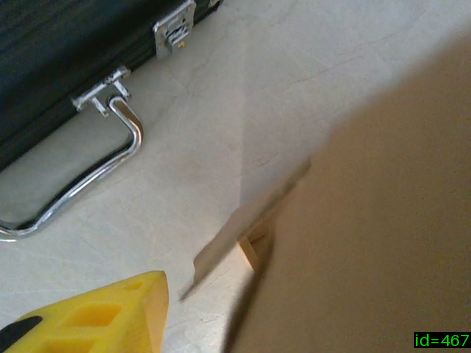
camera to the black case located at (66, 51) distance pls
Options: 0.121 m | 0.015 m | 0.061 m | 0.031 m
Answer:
0.121 m
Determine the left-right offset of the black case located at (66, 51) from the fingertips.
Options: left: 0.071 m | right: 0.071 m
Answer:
left: 0.071 m
